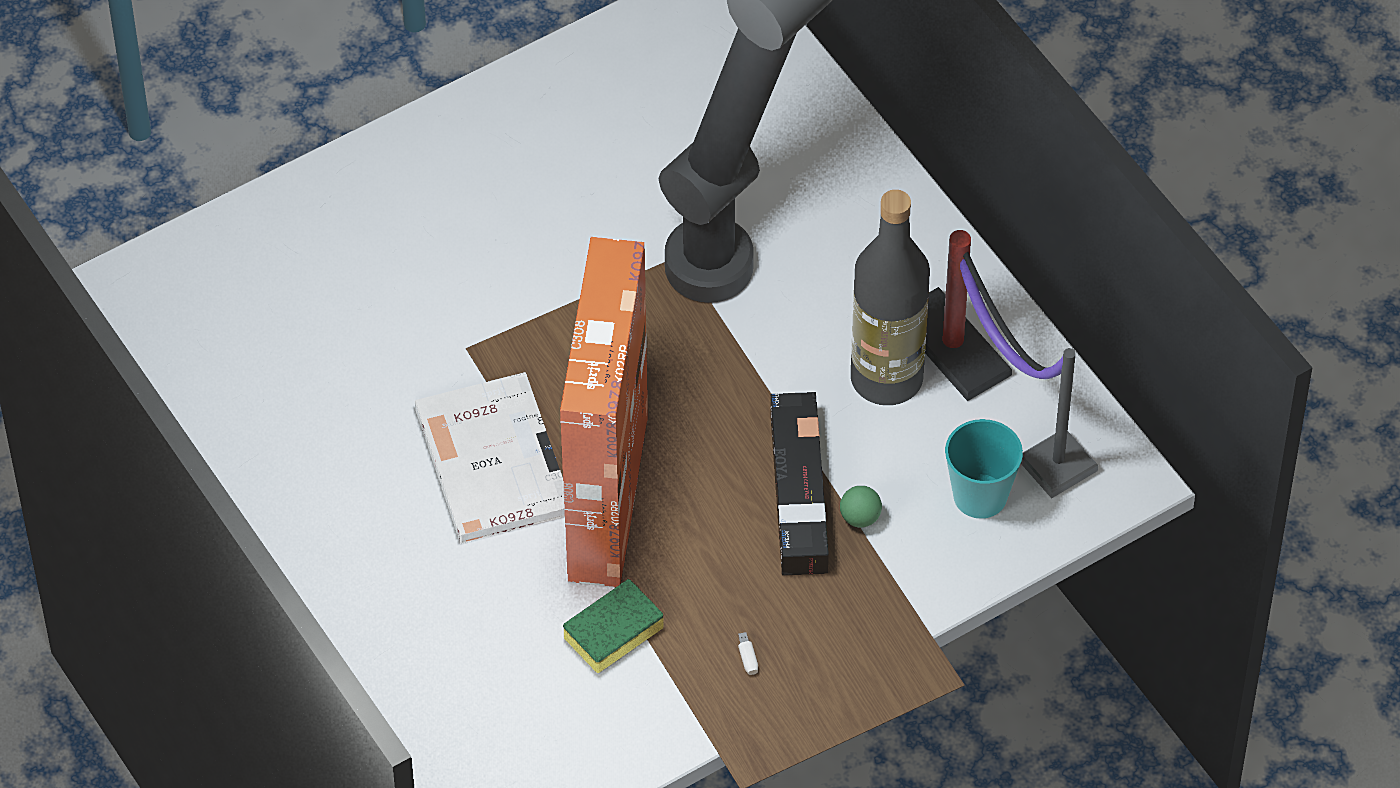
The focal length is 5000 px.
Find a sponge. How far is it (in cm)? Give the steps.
Position in the image: (613, 625)
Opposite edges: (576, 651), (650, 600)
Apparent size = sqrt((650 - 576)^2 + (651 - 600)^2) = 90 px
True size ≈ 9.3 cm
Depth = focal length * true size / apparent size = 5000 * 9.3 / 90 = 516.7 cm
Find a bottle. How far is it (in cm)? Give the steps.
Position in the image: (890, 309)
Opposite edges: (853, 295), (927, 299)
Apparent size = sqrt((927 - 853)^2 + (299 - 295)^2) = 74 px
True size ≈ 7.5 cm
Depth = focal length * true size / apparent size = 5000 * 7.5 / 74 = 506.8 cm
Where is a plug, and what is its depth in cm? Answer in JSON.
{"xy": [747, 654], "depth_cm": 498.4}
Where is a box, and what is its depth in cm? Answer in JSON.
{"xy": [604, 411], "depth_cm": 479.2}
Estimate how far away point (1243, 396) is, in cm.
515.4
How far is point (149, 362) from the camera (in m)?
5.203
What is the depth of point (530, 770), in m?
4.924
